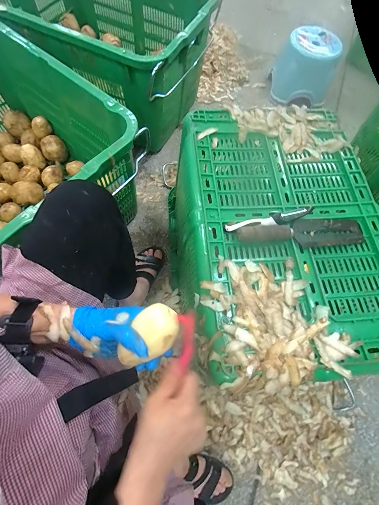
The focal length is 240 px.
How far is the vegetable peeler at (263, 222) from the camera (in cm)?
46.2
